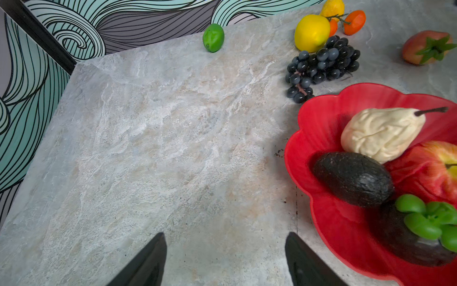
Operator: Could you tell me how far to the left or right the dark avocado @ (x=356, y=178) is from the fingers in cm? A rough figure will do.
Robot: Estimate: 15 cm right.
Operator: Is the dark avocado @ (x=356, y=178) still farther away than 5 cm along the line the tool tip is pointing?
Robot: Yep.
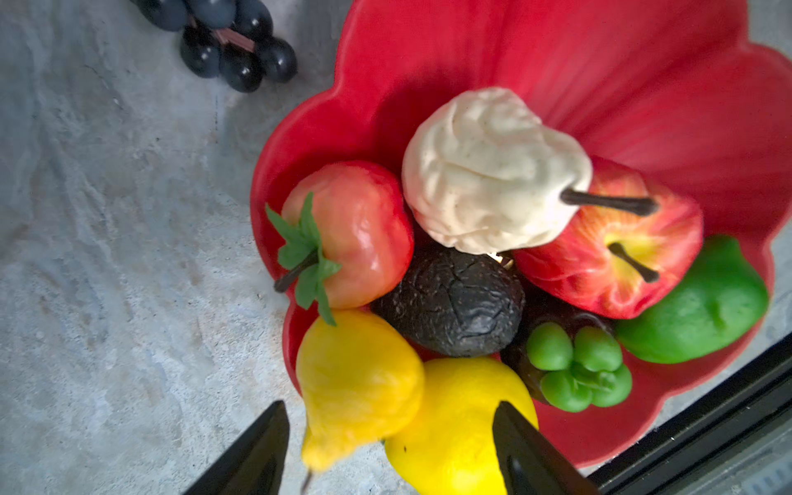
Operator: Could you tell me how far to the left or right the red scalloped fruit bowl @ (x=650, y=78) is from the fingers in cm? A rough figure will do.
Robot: Estimate: 12 cm right.
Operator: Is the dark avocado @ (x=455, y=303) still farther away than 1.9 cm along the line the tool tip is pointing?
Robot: Yep.
